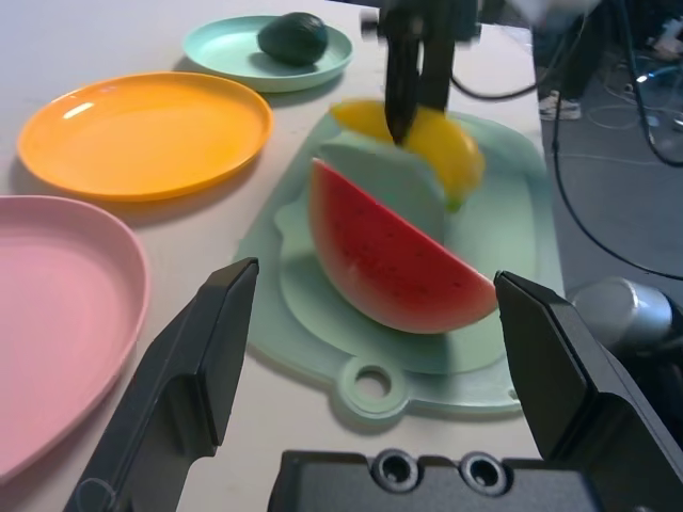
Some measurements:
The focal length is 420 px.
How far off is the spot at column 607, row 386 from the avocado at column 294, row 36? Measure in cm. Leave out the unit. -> 49.8
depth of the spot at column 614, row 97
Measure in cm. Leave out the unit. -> 241.5
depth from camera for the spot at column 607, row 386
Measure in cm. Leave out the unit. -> 7.8
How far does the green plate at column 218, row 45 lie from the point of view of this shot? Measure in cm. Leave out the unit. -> 52.3
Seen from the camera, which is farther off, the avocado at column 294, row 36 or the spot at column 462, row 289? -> avocado at column 294, row 36
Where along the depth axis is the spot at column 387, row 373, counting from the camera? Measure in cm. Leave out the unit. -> 23.3
